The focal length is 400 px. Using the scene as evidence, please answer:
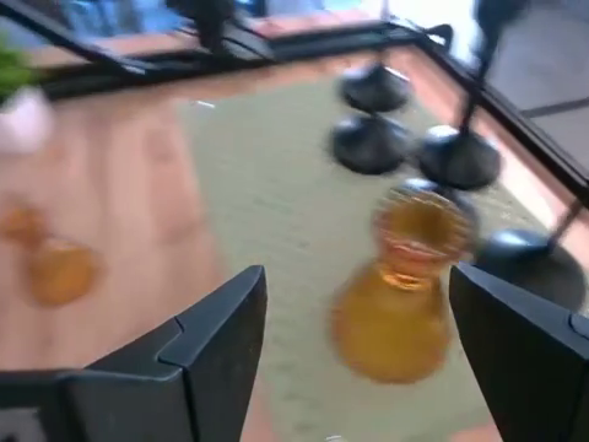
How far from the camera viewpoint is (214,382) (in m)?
0.069

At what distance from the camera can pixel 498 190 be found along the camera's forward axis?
18.85 inches

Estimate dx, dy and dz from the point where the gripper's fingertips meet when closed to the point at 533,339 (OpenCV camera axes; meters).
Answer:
(0.023, 0.004, -0.039)

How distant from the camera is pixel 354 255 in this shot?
16.78 inches

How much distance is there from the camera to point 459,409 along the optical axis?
0.322 m

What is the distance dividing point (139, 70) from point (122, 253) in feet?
1.099

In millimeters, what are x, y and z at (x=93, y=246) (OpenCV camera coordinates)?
(-215, 27, 448)

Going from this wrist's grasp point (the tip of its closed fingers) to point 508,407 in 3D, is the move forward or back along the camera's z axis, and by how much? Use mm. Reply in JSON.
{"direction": "back", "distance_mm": 30}

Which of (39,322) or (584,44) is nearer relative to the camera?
(39,322)

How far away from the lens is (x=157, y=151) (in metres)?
0.549

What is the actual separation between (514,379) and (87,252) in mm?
429

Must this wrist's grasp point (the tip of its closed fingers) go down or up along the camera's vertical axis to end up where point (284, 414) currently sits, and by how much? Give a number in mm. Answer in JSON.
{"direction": "down", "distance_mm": 140}

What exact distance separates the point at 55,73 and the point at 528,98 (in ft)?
7.660

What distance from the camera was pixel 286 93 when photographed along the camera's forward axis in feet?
2.069

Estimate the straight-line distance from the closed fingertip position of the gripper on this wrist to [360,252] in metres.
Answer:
0.326

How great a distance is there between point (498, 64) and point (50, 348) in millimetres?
2777

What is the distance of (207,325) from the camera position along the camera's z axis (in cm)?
7.2

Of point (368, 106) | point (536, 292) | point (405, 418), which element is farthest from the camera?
point (368, 106)

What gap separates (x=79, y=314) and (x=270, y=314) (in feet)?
0.593

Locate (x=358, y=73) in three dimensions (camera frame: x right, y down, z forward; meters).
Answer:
(0.061, -0.139, 0.371)

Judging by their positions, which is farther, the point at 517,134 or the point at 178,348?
the point at 517,134

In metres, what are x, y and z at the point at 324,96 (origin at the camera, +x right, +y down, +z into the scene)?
(0.048, -0.195, 0.623)

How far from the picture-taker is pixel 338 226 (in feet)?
1.488

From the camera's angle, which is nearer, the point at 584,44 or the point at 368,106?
the point at 368,106

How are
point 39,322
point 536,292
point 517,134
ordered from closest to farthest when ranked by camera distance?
point 536,292 → point 39,322 → point 517,134

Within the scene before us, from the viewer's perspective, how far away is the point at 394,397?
1.087 ft

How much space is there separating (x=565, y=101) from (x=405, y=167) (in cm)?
243.3
